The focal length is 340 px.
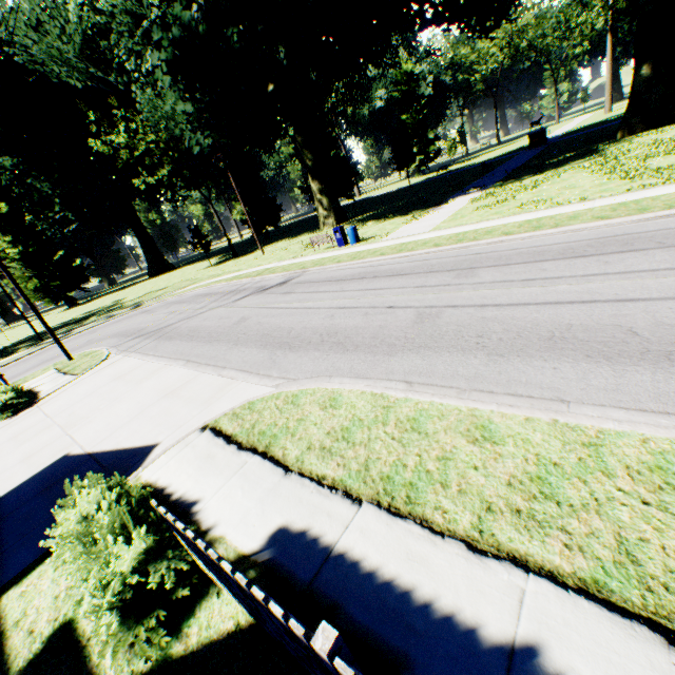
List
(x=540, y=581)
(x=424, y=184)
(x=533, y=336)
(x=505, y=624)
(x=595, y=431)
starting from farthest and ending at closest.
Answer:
(x=424, y=184)
(x=533, y=336)
(x=595, y=431)
(x=540, y=581)
(x=505, y=624)

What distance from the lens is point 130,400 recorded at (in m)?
9.61

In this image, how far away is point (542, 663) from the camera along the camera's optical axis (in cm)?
239

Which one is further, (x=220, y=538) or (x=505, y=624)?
(x=220, y=538)

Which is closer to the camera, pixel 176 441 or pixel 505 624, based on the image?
pixel 505 624

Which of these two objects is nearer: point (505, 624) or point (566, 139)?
point (505, 624)

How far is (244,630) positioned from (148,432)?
540cm

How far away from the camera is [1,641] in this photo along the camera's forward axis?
4070 mm

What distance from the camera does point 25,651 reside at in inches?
152

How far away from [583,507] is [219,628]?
377 cm

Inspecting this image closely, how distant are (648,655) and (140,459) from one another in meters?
7.43

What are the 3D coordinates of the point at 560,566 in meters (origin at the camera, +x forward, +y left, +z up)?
(2.85, -1.89, -1.94)

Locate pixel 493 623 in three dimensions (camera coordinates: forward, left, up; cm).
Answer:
(267, -123, -227)

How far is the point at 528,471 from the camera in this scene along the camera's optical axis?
3709 mm

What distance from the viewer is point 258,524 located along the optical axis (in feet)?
14.0

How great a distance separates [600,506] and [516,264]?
7.76 meters

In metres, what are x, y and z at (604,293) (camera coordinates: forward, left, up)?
(6.64, -5.26, 0.86)

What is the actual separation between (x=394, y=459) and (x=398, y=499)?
0.62 metres

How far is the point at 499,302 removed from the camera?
7773 millimetres

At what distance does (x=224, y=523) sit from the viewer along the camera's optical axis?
14.6 ft

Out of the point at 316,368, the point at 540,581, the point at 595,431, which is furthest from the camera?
the point at 316,368

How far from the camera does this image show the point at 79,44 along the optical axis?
21.6 m

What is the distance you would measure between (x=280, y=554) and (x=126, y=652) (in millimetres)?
1767
